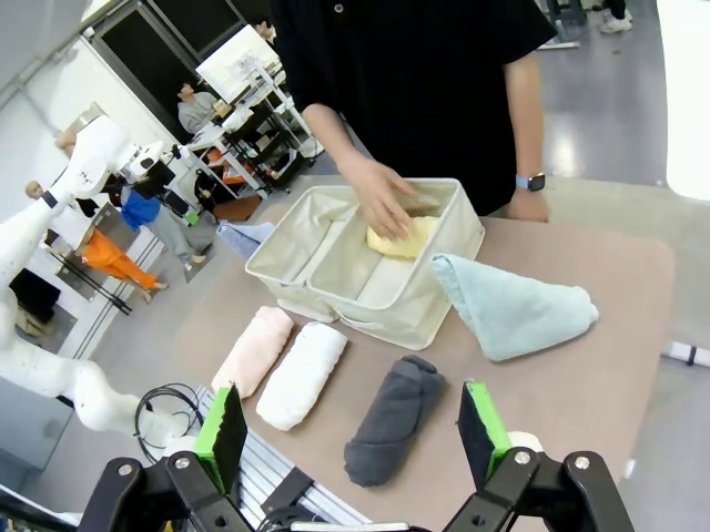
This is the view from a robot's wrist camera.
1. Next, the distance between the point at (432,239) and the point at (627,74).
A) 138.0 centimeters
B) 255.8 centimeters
B
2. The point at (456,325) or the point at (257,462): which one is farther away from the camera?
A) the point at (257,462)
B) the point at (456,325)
A
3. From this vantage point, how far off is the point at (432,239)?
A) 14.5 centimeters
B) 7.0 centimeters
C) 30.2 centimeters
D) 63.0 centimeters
D
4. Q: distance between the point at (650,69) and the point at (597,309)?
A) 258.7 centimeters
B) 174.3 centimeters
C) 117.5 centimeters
A
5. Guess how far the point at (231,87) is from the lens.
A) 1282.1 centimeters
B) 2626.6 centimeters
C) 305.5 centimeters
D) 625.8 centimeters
C
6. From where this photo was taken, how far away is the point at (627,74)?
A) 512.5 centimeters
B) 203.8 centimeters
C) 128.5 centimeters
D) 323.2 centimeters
B
